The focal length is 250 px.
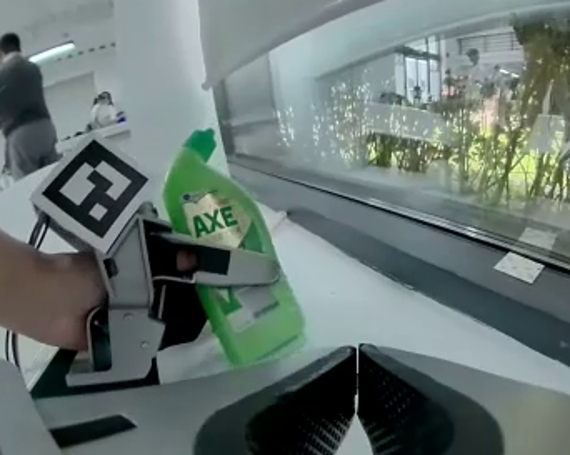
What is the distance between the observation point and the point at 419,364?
0.245ft

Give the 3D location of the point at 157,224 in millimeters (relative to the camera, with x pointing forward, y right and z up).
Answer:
(185, -94, 2)

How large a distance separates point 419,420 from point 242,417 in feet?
0.166

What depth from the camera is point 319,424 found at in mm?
78

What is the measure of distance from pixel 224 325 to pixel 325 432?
5.80 inches

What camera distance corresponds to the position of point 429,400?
55 mm

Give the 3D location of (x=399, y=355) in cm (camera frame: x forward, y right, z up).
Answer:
(8.3, 4.1, -5.0)

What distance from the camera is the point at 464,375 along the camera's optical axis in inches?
2.41

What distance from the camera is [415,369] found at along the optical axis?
0.235 ft

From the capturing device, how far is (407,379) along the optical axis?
6.6cm

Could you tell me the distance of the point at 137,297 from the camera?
0.553 ft

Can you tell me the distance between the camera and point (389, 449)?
0.072 m

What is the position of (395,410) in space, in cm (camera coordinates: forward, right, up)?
(7.0, 3.4, -6.4)

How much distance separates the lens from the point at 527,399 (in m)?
0.041
